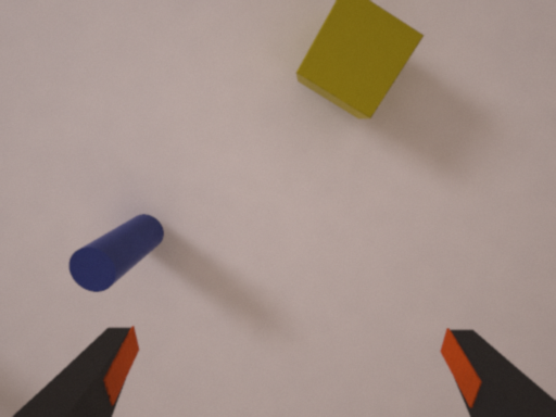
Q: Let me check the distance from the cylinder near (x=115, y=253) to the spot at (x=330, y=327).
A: 7.5 inches.
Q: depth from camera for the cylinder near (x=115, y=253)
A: 8.8 inches.
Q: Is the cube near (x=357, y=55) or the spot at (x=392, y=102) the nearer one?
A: The cube near (x=357, y=55).
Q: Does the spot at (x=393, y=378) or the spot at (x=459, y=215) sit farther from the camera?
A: The spot at (x=393, y=378).
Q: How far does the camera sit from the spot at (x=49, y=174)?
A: 11.3 inches.
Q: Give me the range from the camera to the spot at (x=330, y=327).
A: 12.0 inches.
